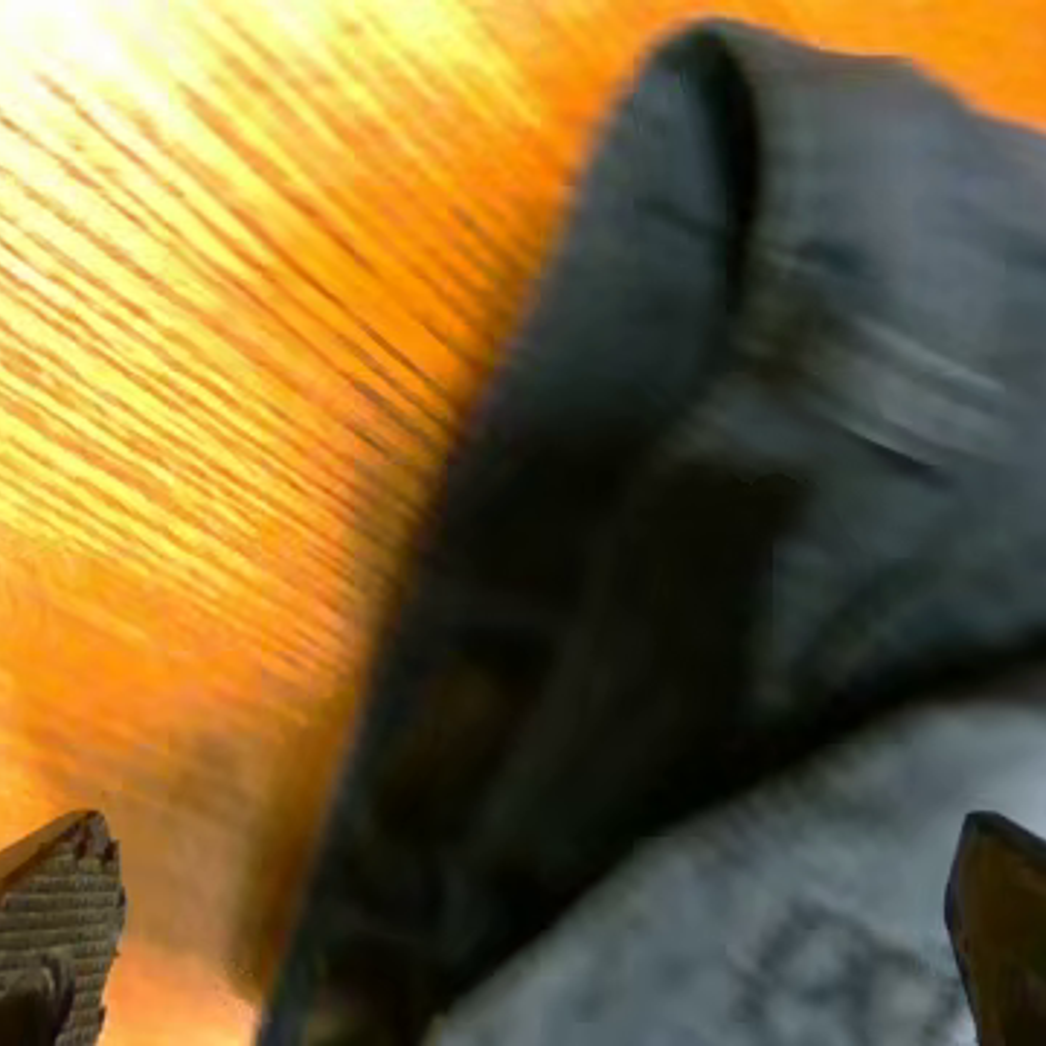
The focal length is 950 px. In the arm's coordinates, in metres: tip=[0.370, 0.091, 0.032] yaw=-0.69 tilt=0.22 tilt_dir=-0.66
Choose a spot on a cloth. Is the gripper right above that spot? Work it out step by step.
Cloth: pixel (899, 419)
Going straight down, the gripper lands at: (464, 624)
Offset right in the image ≈ 0.056 m
Offset up in the image ≈ 0.031 m
Image right, in the arm's axes = (cos(yaw), sin(yaw)) = (cos(-0.69), sin(-0.69)) = (0.771, -0.637)
Image up, in the arm's axes = (-sin(yaw), cos(yaw)) = (0.637, 0.771)
Move = offset right · image right + offset up · image up = 0.056 · (0.771, -0.637) + 0.031 · (0.637, 0.771) = (0.063, -0.012) m
Target = tip + move = (0.370, 0.091) + (0.063, -0.012) = (0.433, 0.079) m
Length of the move = √(0.063² + (-0.012)²) = 0.064 m
Lined up (within 0.02 m)? 0.064 ≥ 0.02, so no
